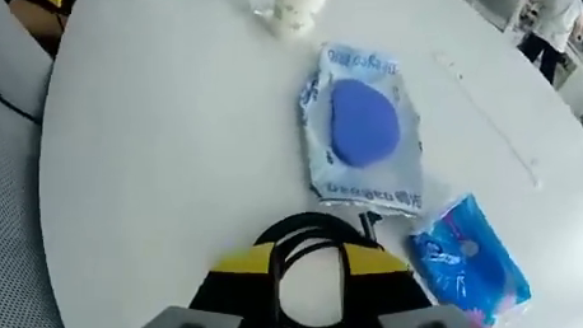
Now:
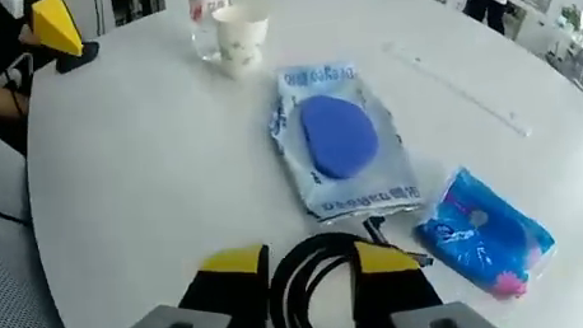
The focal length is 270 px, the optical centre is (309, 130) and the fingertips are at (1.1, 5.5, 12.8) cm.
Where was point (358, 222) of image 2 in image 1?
[356, 212]
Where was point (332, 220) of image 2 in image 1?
[332, 202]
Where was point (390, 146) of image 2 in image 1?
[408, 151]
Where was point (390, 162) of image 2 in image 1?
[404, 165]
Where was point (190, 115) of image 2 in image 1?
[227, 62]
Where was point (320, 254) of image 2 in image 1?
[309, 232]
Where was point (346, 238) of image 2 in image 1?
[339, 224]
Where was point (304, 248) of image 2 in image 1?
[295, 221]
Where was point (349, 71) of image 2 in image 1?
[392, 66]
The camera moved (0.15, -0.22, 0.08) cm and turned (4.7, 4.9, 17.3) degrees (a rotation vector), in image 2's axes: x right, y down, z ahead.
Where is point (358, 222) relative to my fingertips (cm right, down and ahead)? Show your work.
Match in image 1: (356, 212)
Lens distortion: small
Corrected for the turn = (356, 212) rotated by (-4.7, -4.9, -17.3) degrees = (359, 220)
Disparity in y = 220 - 222 = -2 px, too small to triangulate
Depth ~ 21.5 cm
Right of the camera ~ 4.1 cm
Down from the camera ~ 7.7 cm
From the fingertips = (right, down, depth) - fingertips = (4.1, 7.7, 21.5) - (1.1, 5.5, 12.8) = (3.0, 2.2, 8.7) cm
Would the fingertips close on that exact spot? no
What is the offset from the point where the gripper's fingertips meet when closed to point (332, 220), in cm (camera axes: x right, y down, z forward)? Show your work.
Match in image 1: (332, 202)
Lens distortion: small
Corrected for the turn = (332, 202) rotated by (-4.7, -4.9, -17.3) degrees = (334, 218)
Disparity in x = 334 - 332 = 2 px, too small to triangulate
Depth ~ 19.0 cm
Right of the camera ~ 1.7 cm
Down from the camera ~ 6.6 cm
From the fingertips = (right, down, depth) - fingertips = (1.7, 6.6, 19.0) - (1.1, 5.5, 12.8) = (0.6, 1.1, 6.2) cm
Would the fingertips close on that exact spot? no
